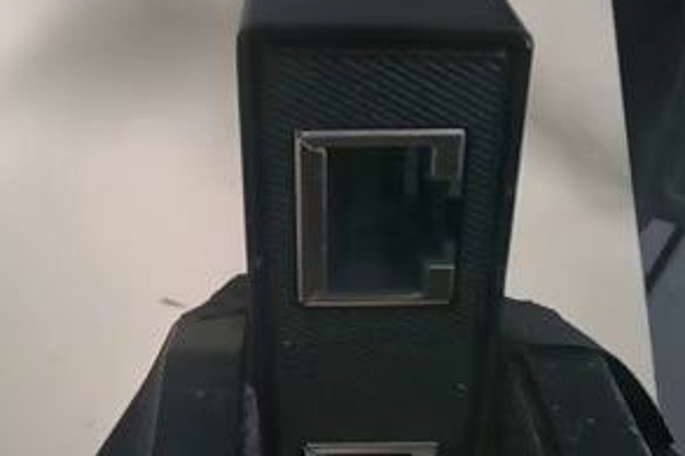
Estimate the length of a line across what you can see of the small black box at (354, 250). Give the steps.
Actual span ≈ 2.0 cm
Opposite edges: (248, 250), (506, 250)
Span in the image = 506 - 248 = 258 px
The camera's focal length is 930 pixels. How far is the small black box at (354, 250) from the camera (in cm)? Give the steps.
Depth = focal length × actual span / span in the image = 930 × 2.0 / 258 = 7.2 cm
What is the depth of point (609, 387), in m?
0.073
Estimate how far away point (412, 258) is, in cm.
7.2
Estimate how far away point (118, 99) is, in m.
0.282
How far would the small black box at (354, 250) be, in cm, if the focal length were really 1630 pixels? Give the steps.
Depth = focal length × actual span / span in the image = 1630 × 2.0 / 258 = 12.6 cm
